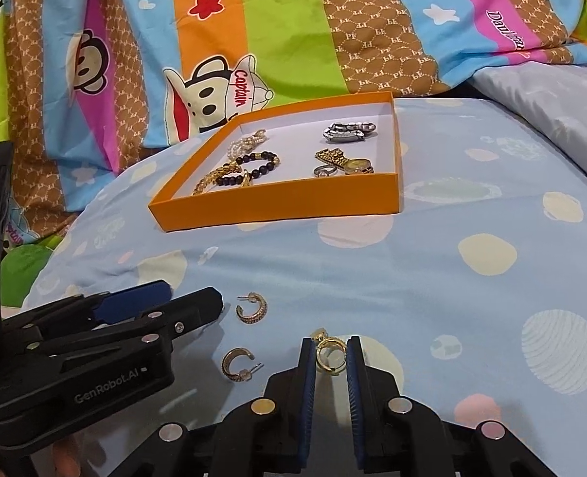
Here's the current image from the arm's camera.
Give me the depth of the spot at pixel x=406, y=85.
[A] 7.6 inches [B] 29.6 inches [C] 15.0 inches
C
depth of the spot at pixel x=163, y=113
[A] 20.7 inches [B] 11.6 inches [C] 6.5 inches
A
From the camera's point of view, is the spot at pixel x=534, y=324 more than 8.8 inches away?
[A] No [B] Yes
A
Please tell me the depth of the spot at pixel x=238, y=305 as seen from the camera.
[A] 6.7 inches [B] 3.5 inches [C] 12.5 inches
A
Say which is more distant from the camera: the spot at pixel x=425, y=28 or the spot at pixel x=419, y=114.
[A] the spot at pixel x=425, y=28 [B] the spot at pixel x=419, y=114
A
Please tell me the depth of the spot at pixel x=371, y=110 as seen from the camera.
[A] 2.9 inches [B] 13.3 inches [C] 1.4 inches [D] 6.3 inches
B
